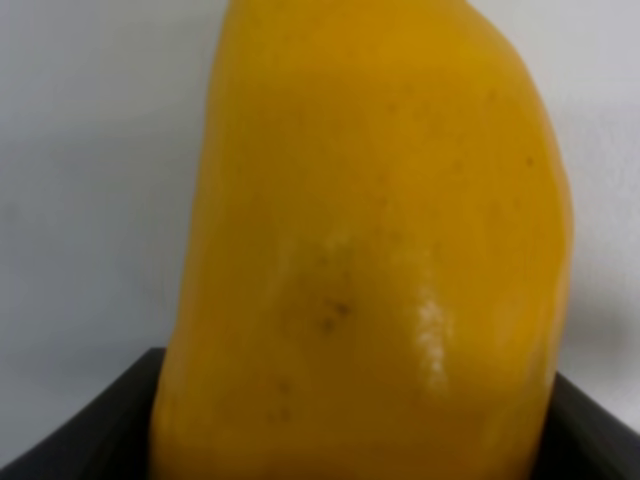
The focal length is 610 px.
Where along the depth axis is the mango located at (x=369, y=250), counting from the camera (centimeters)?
7.8
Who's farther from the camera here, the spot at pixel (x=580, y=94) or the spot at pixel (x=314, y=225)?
spot at pixel (x=580, y=94)
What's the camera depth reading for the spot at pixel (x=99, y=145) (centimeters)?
13.2
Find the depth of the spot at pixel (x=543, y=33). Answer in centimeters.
11.6
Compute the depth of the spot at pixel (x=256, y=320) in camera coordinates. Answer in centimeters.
8.0
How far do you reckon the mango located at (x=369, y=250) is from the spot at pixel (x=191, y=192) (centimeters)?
6.3
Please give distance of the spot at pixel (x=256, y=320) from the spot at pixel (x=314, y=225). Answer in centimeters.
1.5
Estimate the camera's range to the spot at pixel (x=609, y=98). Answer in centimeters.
11.6
